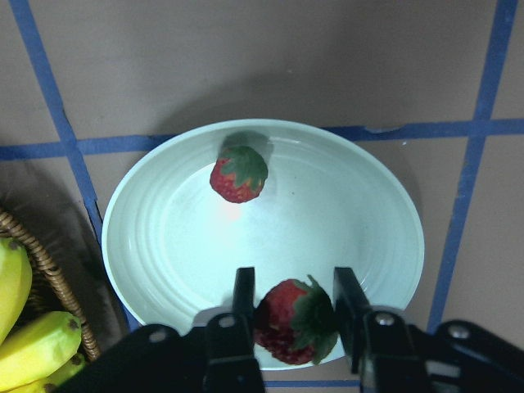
Horizontal and vertical move so the jaws point at the plate @ (330, 209) in inches? A rough figure will do. Say it as you would aloud.
Answer:
One inch to the right, one inch up
Teleop check — nudging the hand 2 inches forward, would it still be short of the plate @ (330, 209)? Write 1 for yes and 0 for no.
Answer:
1
I need the distance between the fingertips and the strawberry @ (295, 325). (in inches) A rough figure will do. Say it as you would aloud.
Answer:
One inch
